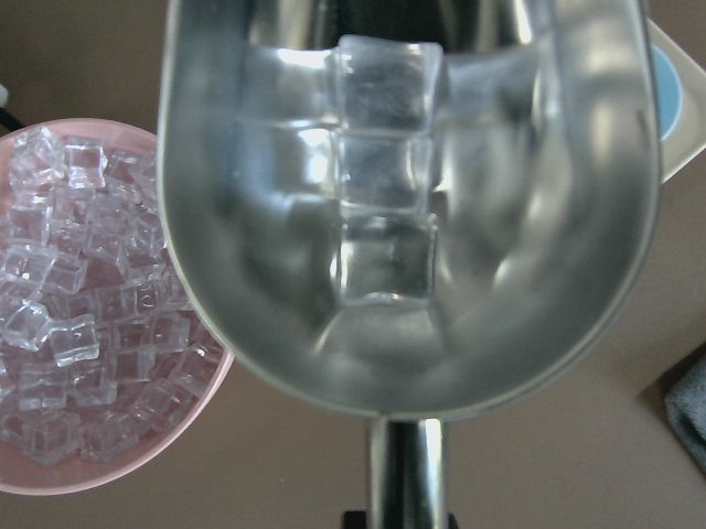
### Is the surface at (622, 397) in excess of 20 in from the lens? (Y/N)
N

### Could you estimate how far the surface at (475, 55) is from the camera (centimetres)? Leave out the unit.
10.1

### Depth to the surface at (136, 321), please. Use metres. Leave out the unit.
0.314

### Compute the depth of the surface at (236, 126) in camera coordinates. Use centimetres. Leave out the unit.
9.7

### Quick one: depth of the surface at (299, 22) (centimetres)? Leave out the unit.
9.8

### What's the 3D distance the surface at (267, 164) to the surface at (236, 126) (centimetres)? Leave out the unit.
1.0

